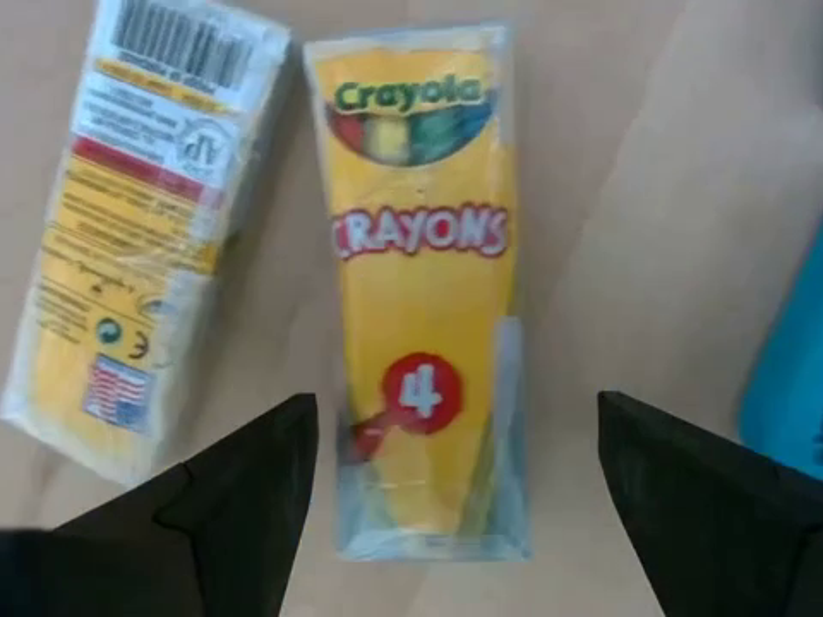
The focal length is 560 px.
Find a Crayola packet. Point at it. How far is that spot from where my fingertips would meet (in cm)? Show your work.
Where the fingertips would meet: pixel (453, 410), depth ≈ 11.0 cm
Crayola packet: pixel (419, 292), depth ≈ 8.7 cm
Forward = object depth − fingertip depth = 8.7 − 11.0 = -2.3 cm
Right of the fingertips ≈ -0.7 cm
Down from the fingertips ≈ -2.2 cm
Distance = √(forward² + right² + down²) = √((-2.3)² + (-0.7)² + (-2.2)²) = 3.3 cm
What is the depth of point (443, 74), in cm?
8.4
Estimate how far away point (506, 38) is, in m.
0.084
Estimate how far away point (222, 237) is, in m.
0.103
